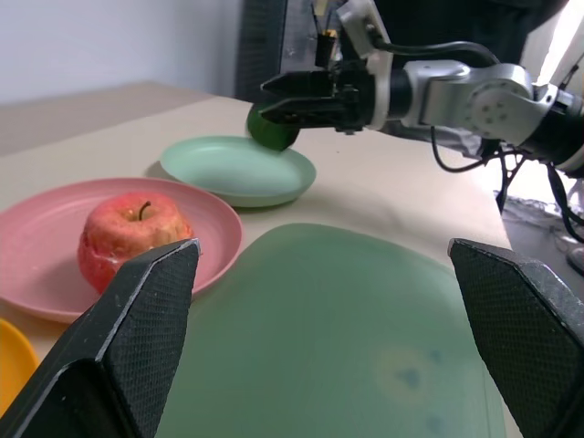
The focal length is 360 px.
distance from pixel (x=223, y=334) to the dark green fruit at (x=271, y=133)?
A. 1.832 meters B. 0.885 meters C. 0.427 meters D. 0.206 meters
Answer:
D
Who's closer to the camera, pixel (x=342, y=121) or pixel (x=213, y=325)?
A. pixel (x=342, y=121) B. pixel (x=213, y=325)
Answer:
B
Estimate how far pixel (x=388, y=51) lies from pixel (x=213, y=325) in the physical scene.
A. 0.264 meters B. 0.184 meters
Answer:
A
Camera distance of the dark green fruit at (x=271, y=133)?
A. 0.362 meters B. 0.238 meters C. 0.835 meters D. 0.550 meters
Answer:
A
Would you say pixel (x=439, y=425) lies more than 0.4 meters from where the camera is?
A. Yes B. No
Answer:
B
Say whether pixel (x=223, y=334) sits closer to the lens than pixel (x=434, y=208) does.
A. No B. Yes
Answer:
B
Which is farther away in this picture, pixel (x=187, y=84) or pixel (x=388, y=51)?
A. pixel (x=187, y=84) B. pixel (x=388, y=51)
Answer:
A
